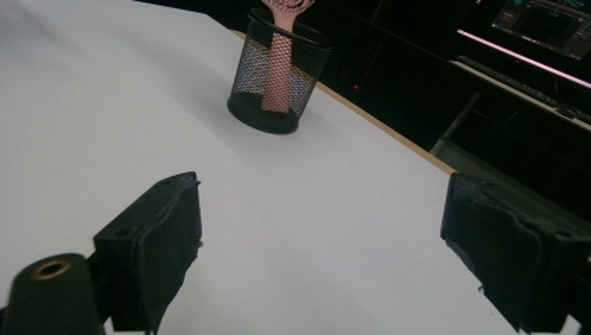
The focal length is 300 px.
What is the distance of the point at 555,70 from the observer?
126.6cm

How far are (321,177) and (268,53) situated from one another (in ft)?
0.401

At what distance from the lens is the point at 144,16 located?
18.34 inches

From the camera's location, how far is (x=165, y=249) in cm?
7.1

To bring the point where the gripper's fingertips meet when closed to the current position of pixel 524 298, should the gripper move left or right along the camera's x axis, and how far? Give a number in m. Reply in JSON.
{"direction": "right", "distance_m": 0.042}

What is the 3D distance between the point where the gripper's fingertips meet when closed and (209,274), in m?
0.088

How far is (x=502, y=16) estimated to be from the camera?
1326 mm

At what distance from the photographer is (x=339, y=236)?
22.4 centimetres

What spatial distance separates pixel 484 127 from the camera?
1.512 meters

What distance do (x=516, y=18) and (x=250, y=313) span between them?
66.06 inches

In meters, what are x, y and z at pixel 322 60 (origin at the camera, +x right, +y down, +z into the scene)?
(0.027, -0.102, 0.287)

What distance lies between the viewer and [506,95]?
932 millimetres

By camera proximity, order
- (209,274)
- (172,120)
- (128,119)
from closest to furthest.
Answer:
(209,274)
(128,119)
(172,120)

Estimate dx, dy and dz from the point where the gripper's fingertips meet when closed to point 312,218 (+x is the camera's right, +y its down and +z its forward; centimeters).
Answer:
(0.5, 3.0, 11.7)

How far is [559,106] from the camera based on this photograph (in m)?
1.129

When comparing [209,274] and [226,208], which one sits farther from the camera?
[226,208]

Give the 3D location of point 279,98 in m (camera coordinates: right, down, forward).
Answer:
(-0.014, -0.068, 0.294)

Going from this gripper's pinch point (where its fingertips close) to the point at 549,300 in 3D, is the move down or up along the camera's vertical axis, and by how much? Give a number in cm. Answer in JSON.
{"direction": "down", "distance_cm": 2.0}

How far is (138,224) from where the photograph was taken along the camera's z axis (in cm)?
6.5

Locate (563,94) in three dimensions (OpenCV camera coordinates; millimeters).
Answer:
(1139, -313, 1268)

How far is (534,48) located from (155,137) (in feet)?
5.353

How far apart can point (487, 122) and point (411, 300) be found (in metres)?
1.609

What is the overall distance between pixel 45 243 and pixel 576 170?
1810 millimetres

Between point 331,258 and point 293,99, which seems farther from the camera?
point 293,99

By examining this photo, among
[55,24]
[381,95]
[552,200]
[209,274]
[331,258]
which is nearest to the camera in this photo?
[209,274]

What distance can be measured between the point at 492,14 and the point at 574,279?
1.691m

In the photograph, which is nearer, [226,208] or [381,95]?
[226,208]
